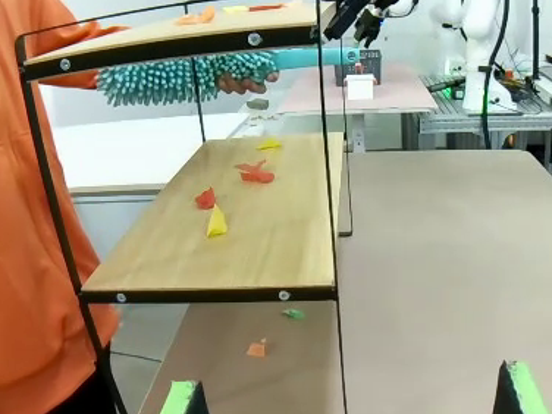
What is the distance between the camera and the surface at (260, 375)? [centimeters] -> Around 52.4 centimeters
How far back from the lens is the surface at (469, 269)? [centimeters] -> Around 66.6 centimeters
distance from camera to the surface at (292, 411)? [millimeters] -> Around 472 millimeters
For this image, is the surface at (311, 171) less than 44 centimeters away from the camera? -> Nope
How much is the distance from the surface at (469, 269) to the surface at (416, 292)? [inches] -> Around 3.6 inches
